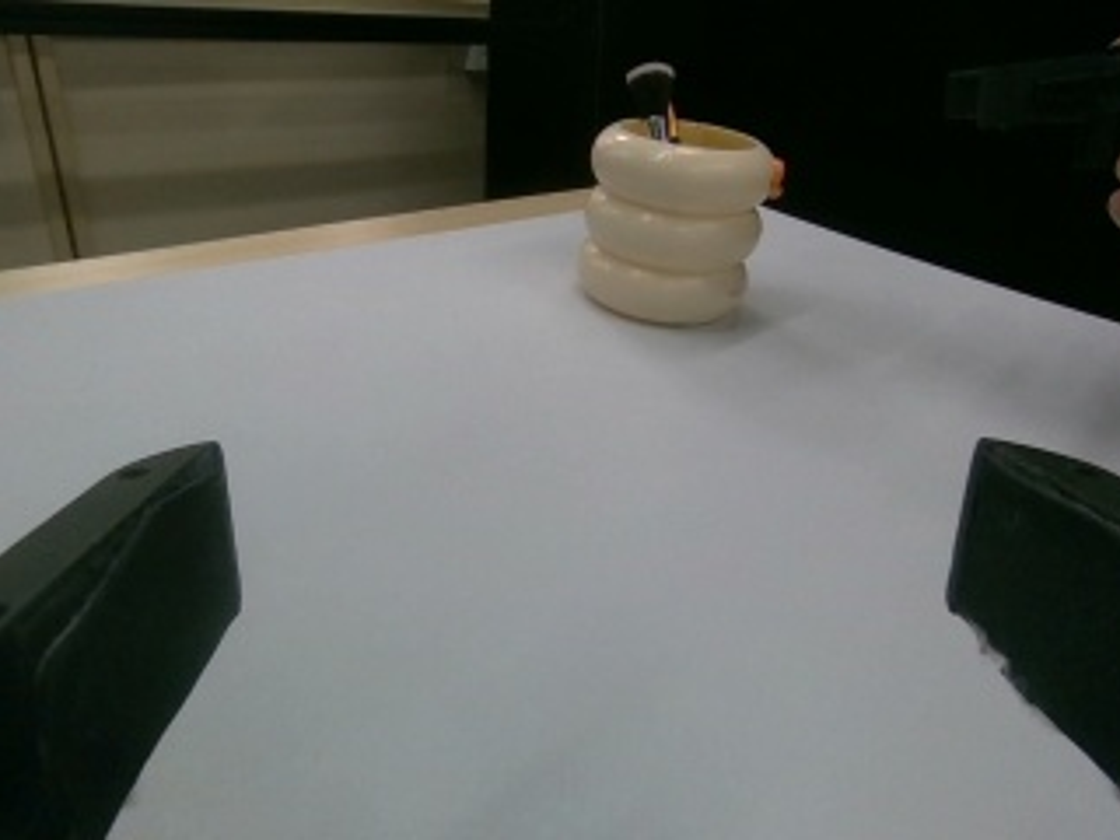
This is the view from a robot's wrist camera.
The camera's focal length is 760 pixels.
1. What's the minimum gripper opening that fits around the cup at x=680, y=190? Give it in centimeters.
The cup at x=680, y=190 is approximately 9.8 cm in width.
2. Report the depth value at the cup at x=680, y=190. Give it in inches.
The distance between the lens and the cup at x=680, y=190 is 15.5 in.
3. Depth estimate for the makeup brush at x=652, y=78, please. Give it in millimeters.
Measured from the camera, the makeup brush at x=652, y=78 is 435 mm away.
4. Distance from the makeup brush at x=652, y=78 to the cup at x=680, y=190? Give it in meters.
The distance of the cup at x=680, y=190 from the makeup brush at x=652, y=78 is about 0.089 m.
